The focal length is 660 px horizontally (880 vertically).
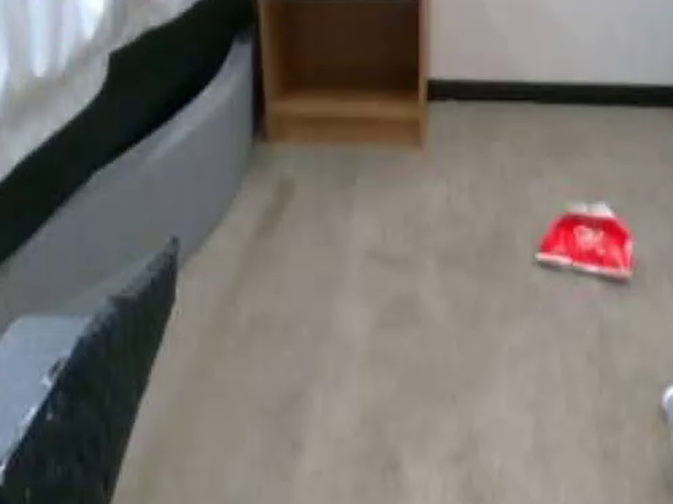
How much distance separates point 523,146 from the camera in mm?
1618

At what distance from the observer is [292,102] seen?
5.538 feet

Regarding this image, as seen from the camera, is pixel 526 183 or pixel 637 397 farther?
pixel 526 183

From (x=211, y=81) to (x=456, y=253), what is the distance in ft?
1.91

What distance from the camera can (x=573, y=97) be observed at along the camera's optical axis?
1847 millimetres

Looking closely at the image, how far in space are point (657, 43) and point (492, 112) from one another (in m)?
0.47

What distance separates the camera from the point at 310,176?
1512 millimetres

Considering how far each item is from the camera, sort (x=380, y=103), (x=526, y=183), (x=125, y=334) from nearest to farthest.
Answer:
(x=125, y=334) → (x=526, y=183) → (x=380, y=103)

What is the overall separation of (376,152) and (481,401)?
2.644 feet

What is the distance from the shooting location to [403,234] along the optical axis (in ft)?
4.22

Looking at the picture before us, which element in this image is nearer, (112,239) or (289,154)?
(112,239)

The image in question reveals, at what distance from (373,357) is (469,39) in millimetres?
1083

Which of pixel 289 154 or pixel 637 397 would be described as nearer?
pixel 637 397

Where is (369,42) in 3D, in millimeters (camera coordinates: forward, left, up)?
(1790, -93, 421)

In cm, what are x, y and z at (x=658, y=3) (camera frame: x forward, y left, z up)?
(173.5, -86.9, 50.1)

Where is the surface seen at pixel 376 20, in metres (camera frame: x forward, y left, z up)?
(1.770, -0.110, 0.460)

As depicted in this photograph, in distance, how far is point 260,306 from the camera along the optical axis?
43.39 inches

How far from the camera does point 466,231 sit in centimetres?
128.6

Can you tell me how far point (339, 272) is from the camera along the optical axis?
1.18 meters

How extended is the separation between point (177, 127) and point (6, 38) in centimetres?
48.5

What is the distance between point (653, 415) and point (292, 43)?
3.946 ft

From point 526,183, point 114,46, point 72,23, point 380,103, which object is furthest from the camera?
point 380,103

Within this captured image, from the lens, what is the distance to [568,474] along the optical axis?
78.5 centimetres
